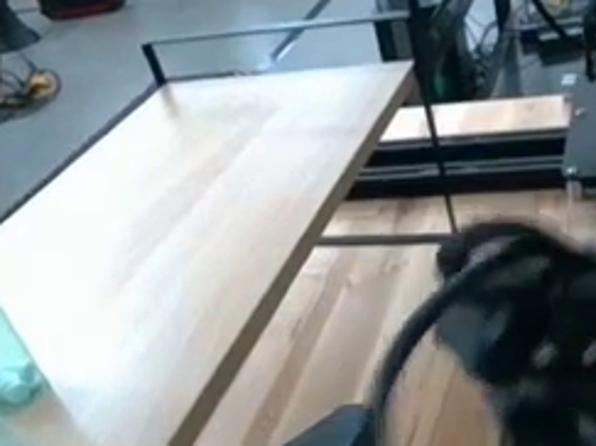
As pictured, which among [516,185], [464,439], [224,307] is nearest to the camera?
[224,307]

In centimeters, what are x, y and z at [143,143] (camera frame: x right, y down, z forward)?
(-9.2, -4.8, 53.3)

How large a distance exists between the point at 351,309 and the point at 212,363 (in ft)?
0.869

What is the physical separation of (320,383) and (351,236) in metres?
0.173

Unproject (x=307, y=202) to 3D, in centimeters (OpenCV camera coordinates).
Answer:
(0.6, -1.0, 40.7)

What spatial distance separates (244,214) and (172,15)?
4.150 m

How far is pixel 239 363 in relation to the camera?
12.80 inches

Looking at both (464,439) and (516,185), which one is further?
(516,185)

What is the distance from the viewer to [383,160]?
0.716 meters

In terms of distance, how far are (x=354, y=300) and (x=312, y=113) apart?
0.148 metres

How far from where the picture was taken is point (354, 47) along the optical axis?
3.178 m

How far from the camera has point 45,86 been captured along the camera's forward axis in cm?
402.9

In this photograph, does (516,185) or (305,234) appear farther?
(516,185)

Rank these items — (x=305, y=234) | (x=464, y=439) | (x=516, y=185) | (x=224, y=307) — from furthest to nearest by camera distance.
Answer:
(x=516, y=185) > (x=464, y=439) > (x=305, y=234) > (x=224, y=307)

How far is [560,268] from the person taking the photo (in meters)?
0.260

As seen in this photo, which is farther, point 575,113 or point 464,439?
point 575,113

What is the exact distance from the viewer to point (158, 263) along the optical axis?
39.7 cm

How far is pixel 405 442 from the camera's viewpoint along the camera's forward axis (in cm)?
44.4

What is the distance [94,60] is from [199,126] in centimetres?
403.3

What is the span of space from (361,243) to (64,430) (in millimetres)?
368

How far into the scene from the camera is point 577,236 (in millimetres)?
563

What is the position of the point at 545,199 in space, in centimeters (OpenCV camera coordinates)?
(19.8, -2.0, 61.9)

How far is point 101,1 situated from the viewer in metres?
4.916
